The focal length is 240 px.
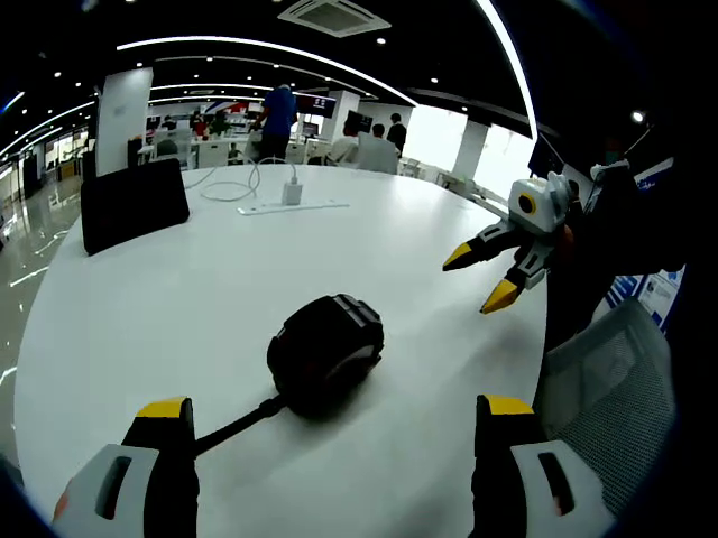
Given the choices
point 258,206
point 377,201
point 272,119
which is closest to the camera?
point 258,206

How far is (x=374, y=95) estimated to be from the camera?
507.9cm

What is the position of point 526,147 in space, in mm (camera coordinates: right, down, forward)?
(3964, -2969, 3410)

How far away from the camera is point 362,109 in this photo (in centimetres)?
599.3

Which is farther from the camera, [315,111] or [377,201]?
[315,111]

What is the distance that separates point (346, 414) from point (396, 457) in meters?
0.057

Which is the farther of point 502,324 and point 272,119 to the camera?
point 272,119

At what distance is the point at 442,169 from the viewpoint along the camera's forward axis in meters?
4.985

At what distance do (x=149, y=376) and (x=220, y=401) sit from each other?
0.075m

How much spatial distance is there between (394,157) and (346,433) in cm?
201.6

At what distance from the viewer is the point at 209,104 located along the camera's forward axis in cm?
420.4

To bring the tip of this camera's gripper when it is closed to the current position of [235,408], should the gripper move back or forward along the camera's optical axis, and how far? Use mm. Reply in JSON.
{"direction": "forward", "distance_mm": 41}

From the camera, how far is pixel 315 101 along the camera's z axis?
327.9 cm

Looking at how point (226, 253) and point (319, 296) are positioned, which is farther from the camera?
point (226, 253)

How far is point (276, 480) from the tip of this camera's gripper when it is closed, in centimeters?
9.4

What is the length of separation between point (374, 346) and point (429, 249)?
394mm

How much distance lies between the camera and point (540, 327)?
35.1cm

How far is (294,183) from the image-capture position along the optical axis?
0.508 metres

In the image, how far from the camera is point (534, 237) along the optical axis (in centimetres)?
23.3

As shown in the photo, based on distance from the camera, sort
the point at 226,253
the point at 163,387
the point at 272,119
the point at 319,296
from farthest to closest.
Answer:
1. the point at 272,119
2. the point at 226,253
3. the point at 319,296
4. the point at 163,387

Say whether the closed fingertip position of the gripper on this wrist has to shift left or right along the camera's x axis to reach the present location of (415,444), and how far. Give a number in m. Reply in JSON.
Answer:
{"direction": "right", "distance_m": 0.056}

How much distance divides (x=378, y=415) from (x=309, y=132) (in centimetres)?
436.3

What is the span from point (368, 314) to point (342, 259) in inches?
8.77

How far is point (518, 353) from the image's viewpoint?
0.915ft

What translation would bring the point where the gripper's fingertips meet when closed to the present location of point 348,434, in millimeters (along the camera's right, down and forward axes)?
(-1, 61, 47)

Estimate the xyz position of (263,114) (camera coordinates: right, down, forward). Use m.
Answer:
(-1.060, -2.198, 2.412)

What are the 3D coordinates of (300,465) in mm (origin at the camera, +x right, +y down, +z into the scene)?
(-32, 131, 134)
